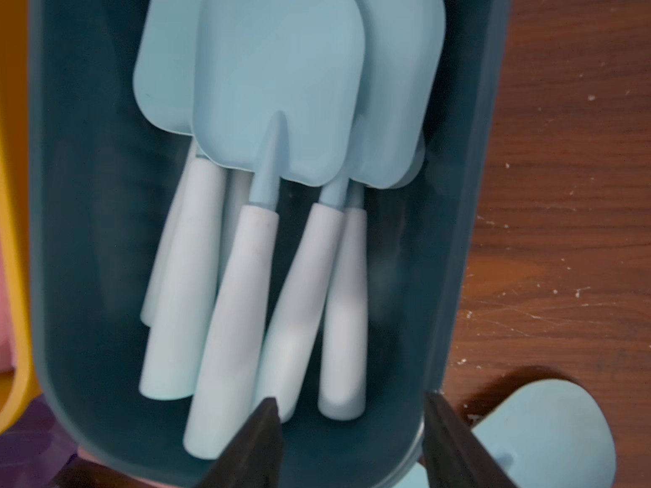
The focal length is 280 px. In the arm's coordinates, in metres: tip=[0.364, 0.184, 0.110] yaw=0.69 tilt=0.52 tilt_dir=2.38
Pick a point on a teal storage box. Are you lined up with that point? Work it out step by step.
Teal storage box: pixel (70, 261)
Spot straight below the gripper: (350, 366)
Gap right in the image ≈ -0.126 m
Gap up in the image ≈ 0.047 m
Image right, in the arm's axes = (cos(yaw), sin(yaw)) = (cos(0.69), sin(0.69)) = (0.771, 0.637)
Image up, in the arm's axes = (-sin(yaw), cos(yaw)) = (-0.637, 0.771)
Move = gap right × image right + gap up × image up = -0.126 × (0.771, 0.637) + 0.047 × (-0.637, 0.771) = (-0.127, -0.044) m
New position = tip + move = (0.364, 0.184) + (-0.127, -0.044) = (0.237, 0.140) m
Length of the move = √((-0.127)² + (-0.044)²) = 0.134 m
Lined up (within 0.02 m)? 0.134 ≥ 0.02, so no
